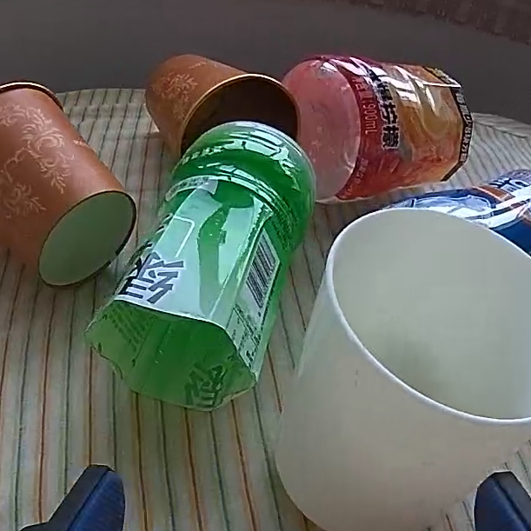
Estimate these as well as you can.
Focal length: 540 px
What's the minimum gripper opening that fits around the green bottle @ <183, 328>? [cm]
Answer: 5.2
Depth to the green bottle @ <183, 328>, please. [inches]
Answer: 6.4
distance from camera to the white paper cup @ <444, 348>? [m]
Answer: 0.186
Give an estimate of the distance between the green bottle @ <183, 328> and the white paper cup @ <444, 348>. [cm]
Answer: 9.1
